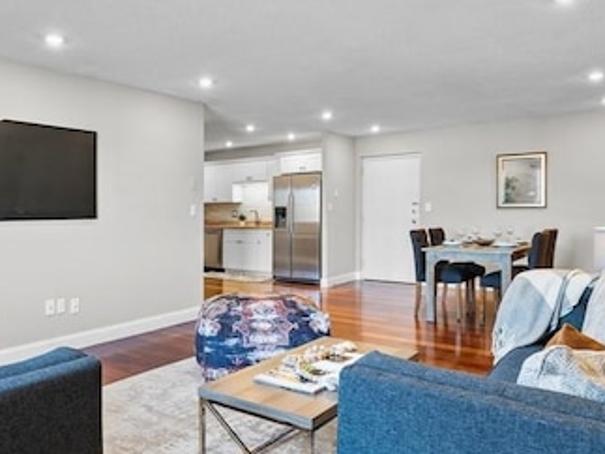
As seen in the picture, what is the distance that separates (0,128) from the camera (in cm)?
370

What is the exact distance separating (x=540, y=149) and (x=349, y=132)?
250 centimetres

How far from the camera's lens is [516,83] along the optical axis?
5229mm

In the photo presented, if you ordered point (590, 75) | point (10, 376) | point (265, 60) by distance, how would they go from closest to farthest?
point (10, 376)
point (265, 60)
point (590, 75)

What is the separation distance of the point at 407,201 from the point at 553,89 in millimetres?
3096

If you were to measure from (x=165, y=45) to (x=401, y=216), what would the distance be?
5492 mm

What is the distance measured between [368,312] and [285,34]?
347 cm

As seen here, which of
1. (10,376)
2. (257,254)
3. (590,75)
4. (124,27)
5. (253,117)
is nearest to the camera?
(10,376)

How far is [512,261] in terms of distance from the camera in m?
5.74

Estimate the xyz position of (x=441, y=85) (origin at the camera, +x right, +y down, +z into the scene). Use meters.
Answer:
(1.26, -1.33, 5.22)

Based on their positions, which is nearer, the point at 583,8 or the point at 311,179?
the point at 583,8

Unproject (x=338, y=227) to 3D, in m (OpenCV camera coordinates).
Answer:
(0.49, 0.02, 8.26)

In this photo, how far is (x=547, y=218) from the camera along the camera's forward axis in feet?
23.9

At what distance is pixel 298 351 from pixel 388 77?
301 centimetres

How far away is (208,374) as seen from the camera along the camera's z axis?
11.2 feet

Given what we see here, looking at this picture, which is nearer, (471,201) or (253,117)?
(253,117)

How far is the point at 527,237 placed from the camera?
290 inches

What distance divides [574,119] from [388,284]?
3.25 metres

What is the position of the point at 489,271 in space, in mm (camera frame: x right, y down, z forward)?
(2114, 512, 6472)

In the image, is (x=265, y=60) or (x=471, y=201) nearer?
(x=265, y=60)

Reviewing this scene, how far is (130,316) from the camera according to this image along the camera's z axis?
15.6ft

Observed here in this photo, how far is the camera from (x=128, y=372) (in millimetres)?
3664

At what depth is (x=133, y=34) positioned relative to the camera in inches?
133
